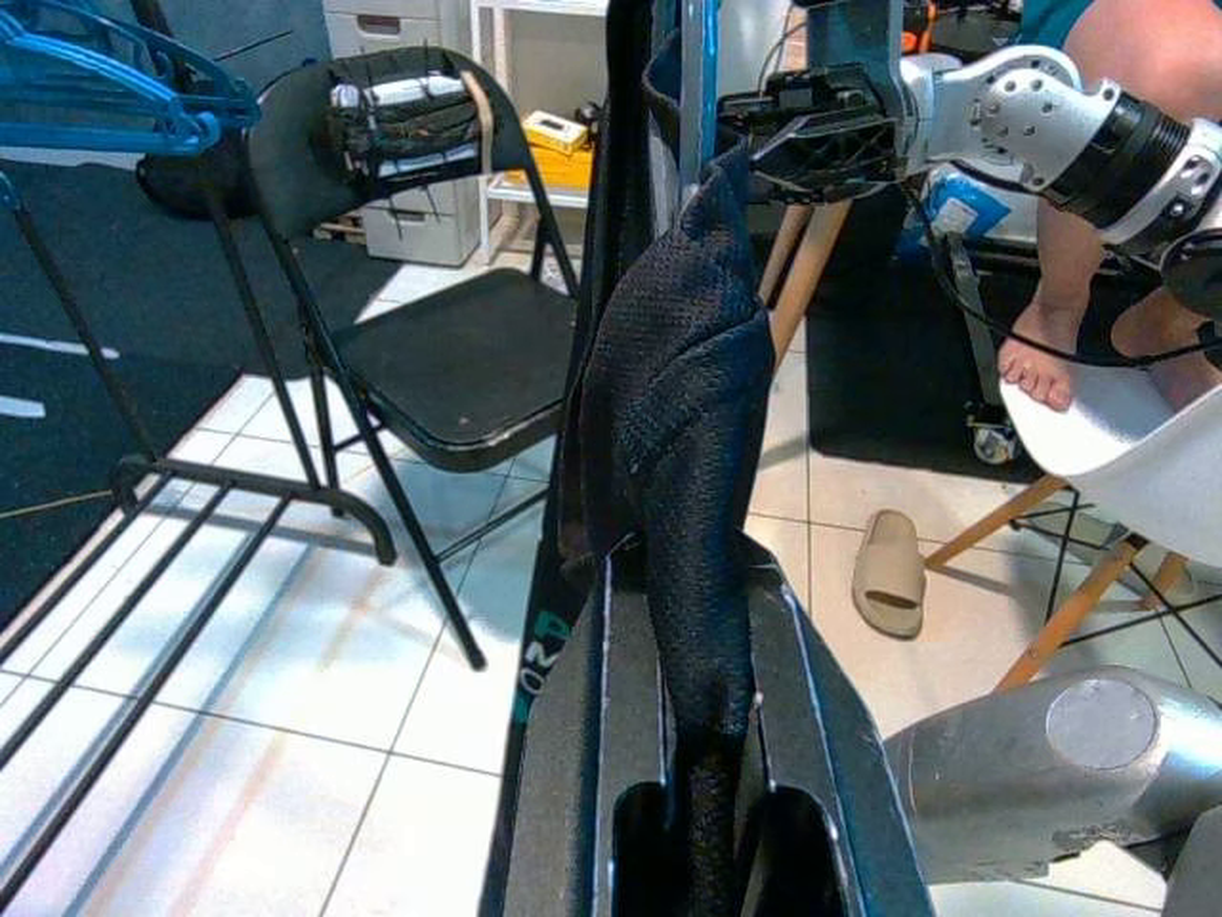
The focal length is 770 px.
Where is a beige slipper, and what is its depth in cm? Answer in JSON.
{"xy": [888, 574], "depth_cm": 121.9}
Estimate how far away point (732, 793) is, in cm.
7.0
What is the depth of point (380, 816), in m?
0.914
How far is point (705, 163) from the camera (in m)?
0.099
